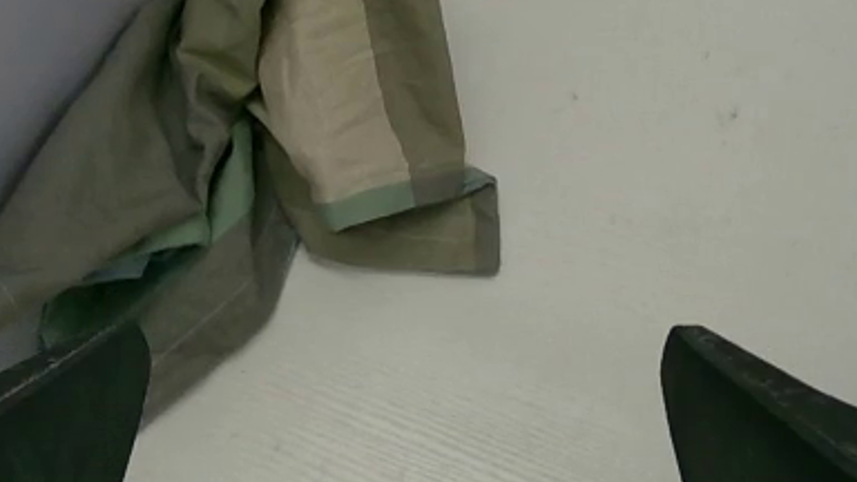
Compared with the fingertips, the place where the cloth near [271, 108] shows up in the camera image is higher.
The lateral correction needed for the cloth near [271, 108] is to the left.
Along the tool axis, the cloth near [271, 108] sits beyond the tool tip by 248 mm.
